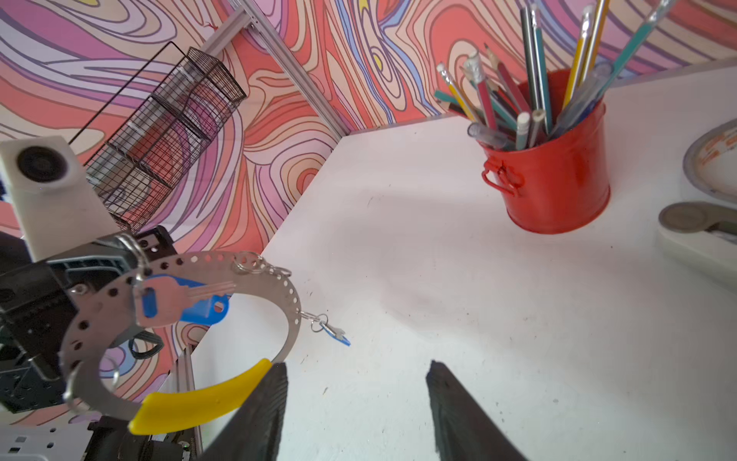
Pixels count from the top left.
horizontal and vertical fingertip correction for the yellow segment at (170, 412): left: 3.8 inches, down: 2.1 inches
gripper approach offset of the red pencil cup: 6.0 inches
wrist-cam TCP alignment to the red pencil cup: right: 6.8 inches, up: 1.0 inches
